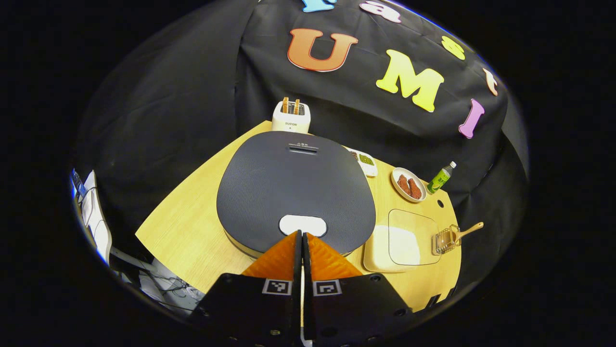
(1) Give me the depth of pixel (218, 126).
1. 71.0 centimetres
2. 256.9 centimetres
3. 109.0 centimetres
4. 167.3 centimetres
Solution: 1. 71.0 centimetres
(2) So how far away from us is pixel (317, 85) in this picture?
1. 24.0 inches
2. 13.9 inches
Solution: 1. 24.0 inches
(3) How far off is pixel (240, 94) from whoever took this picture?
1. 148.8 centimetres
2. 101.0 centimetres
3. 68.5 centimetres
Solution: 3. 68.5 centimetres
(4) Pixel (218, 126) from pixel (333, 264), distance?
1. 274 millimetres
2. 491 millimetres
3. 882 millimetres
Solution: 3. 882 millimetres
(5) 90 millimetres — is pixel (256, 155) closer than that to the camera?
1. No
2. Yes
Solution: 1. No
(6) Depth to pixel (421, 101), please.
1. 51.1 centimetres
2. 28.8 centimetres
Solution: 1. 51.1 centimetres
